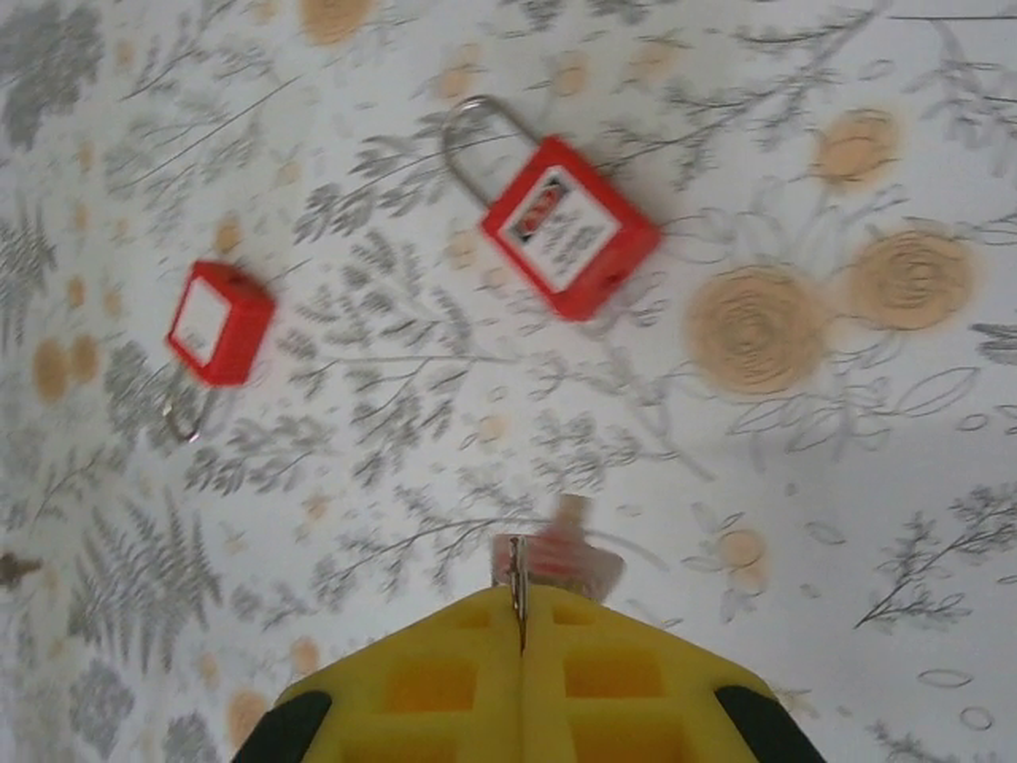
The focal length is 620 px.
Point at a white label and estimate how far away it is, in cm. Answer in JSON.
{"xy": [560, 226], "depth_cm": 19.0}
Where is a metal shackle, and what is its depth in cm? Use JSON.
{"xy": [482, 102], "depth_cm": 22.5}
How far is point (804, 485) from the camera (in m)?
0.178
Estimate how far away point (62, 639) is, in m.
0.382
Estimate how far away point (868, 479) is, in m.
0.170
